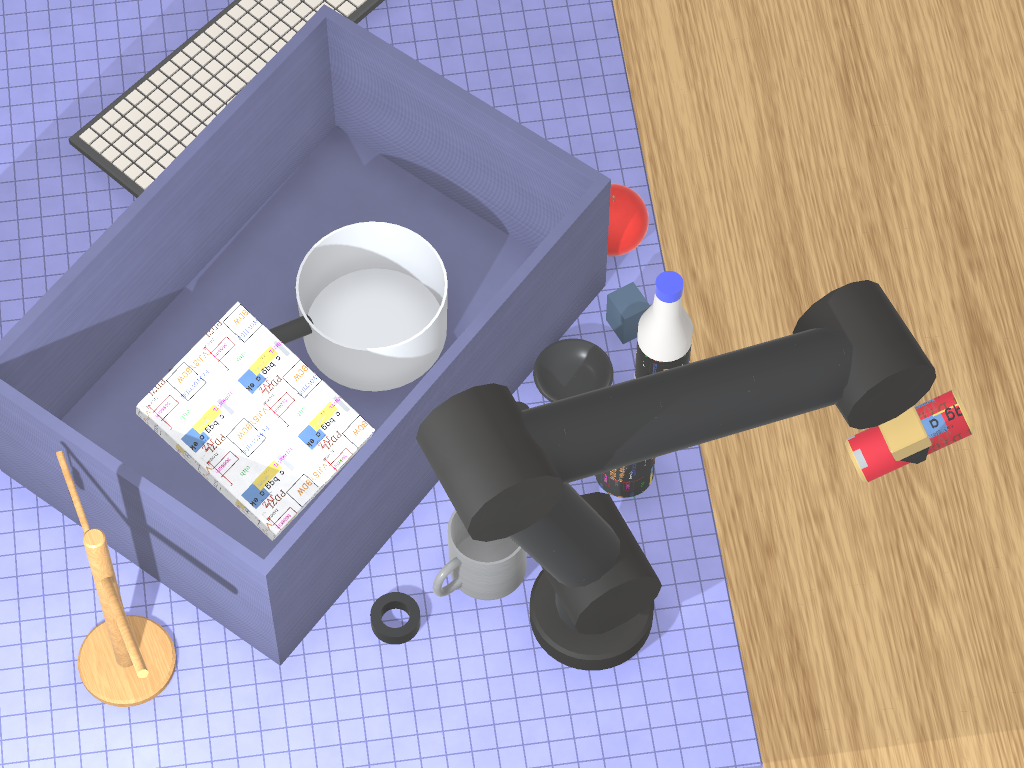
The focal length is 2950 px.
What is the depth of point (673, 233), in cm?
440.6
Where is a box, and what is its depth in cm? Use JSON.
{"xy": [254, 420], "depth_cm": 315.8}
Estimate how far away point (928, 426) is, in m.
3.19
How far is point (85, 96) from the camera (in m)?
3.55
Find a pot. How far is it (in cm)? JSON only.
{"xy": [370, 306], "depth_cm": 339.7}
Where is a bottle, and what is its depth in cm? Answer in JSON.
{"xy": [664, 329], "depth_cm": 319.6}
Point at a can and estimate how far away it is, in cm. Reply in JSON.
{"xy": [936, 422], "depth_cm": 319.1}
